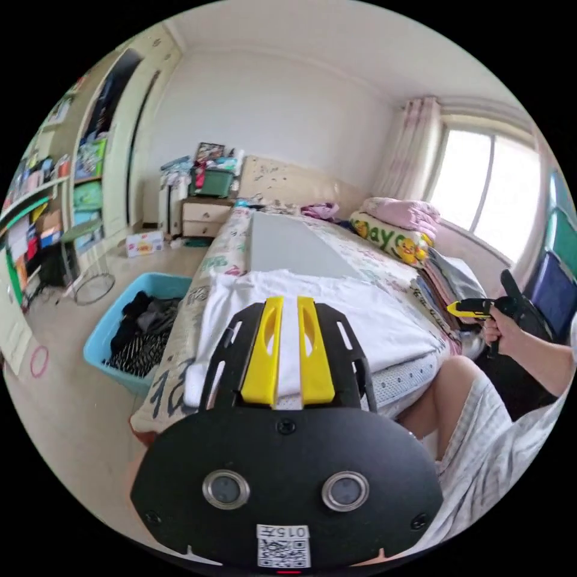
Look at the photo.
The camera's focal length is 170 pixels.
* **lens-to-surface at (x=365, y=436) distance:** 0.04 m
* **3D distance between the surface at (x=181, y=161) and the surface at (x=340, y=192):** 2.12 m
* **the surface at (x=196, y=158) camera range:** 1.42 m
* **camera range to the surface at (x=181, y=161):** 1.29 m
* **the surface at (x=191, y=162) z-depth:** 1.34 m
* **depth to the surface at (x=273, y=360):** 0.07 m
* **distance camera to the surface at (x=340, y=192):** 2.13 m
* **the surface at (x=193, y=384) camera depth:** 0.19 m
